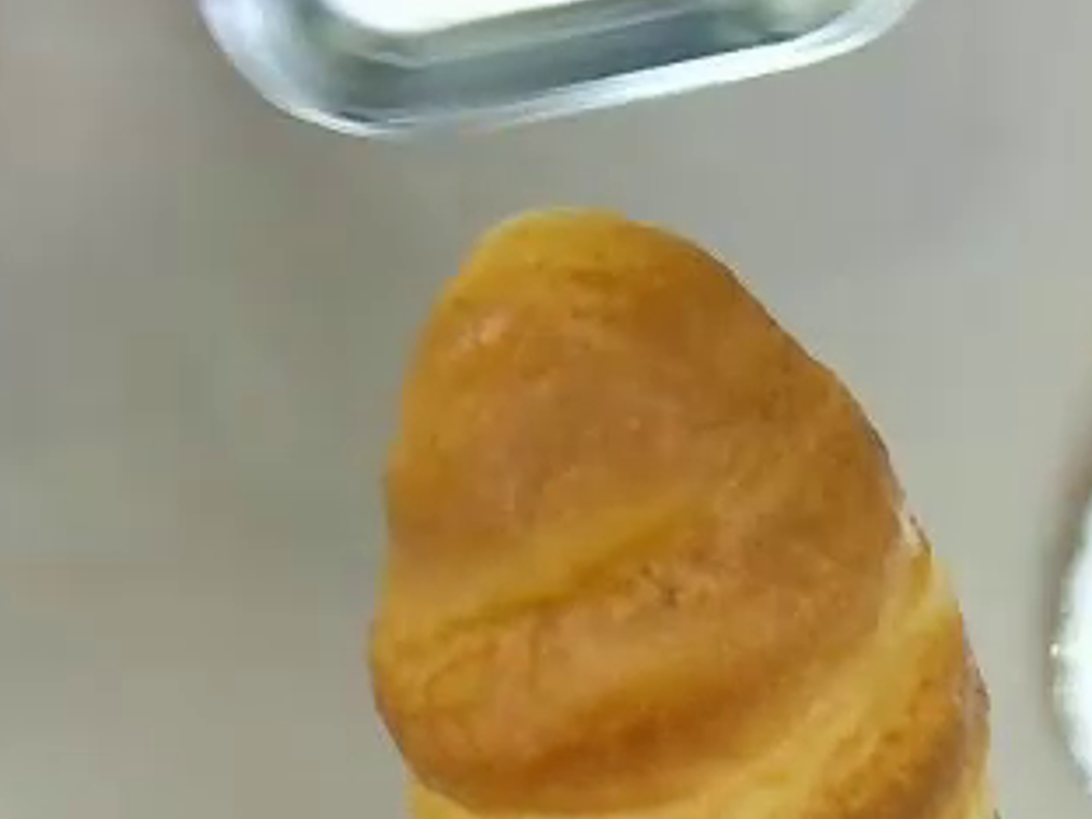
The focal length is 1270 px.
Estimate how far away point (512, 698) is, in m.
0.096
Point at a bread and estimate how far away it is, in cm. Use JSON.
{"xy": [677, 673], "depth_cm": 9.3}
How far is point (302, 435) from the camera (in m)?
0.293
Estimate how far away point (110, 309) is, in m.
0.275
